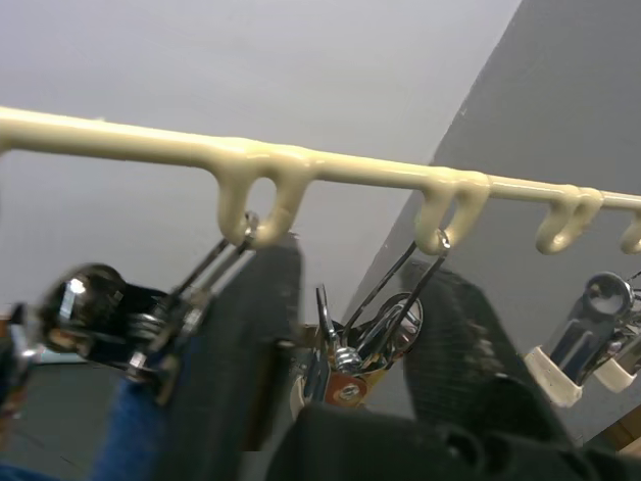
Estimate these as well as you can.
Given pixel (604, 197) and pixel (216, 144), return the one farther from the camera.
A) pixel (216, 144)
B) pixel (604, 197)
Answer:
B
I want to know how far pixel (252, 292) is from pixel (604, 197).
A) 10.8 in
B) 1.1 in
C) 2.4 in
D) 5.1 in
Answer:
D
Along the camera's viewing axis, how much farther is pixel (245, 215) than pixel (42, 125)?
A) 1.0 in
B) 2.1 in
C) 4.5 in
D) 0.5 in
Answer:
A
How far is it from pixel (265, 166) over to pixel (42, 125)?
A) 1.5 in
B) 2.1 in
Answer:
A
At what distance from the camera does pixel (39, 317) appear?
A) 2.2 in
B) 3.3 in
Answer:
B
Camera distance of pixel (252, 292)?
A) 5.1 in
B) 3.0 in
C) 1.7 in
Answer:
B
distance camera pixel (265, 166)
A) 7.4 in
B) 3.2 in
C) 2.1 in
D) 4.9 in
Answer:
B
